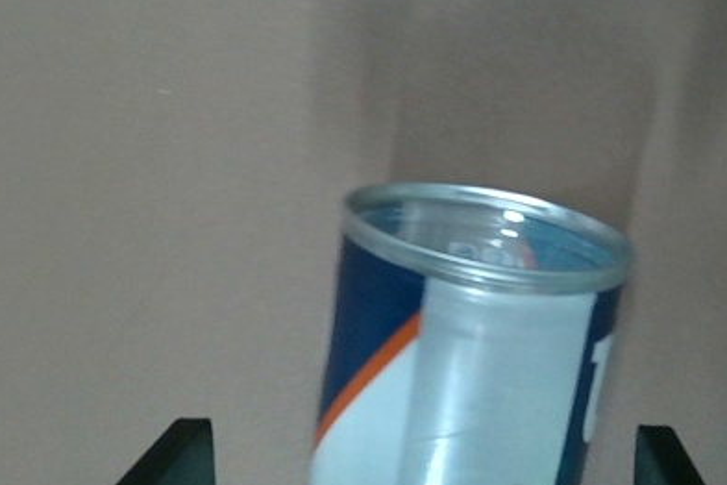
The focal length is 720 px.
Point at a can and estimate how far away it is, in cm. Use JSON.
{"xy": [474, 311], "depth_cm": 15.0}
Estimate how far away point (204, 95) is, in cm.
22.1
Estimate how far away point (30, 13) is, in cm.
22.2
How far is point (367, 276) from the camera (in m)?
0.159
